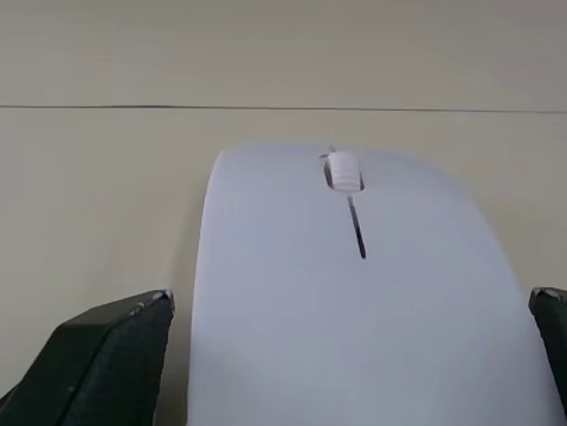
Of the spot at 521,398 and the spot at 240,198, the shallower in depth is the spot at 521,398.
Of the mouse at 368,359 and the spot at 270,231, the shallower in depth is the mouse at 368,359.
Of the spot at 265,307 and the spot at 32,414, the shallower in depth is the spot at 32,414.
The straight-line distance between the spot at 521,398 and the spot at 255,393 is 4.0 centimeters.
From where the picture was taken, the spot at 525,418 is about 7.7 centimeters away.
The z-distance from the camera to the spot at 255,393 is 7.9 centimeters.
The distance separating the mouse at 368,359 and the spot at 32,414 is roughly 4.6 centimeters.
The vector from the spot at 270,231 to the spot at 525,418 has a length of 5.4 centimeters.
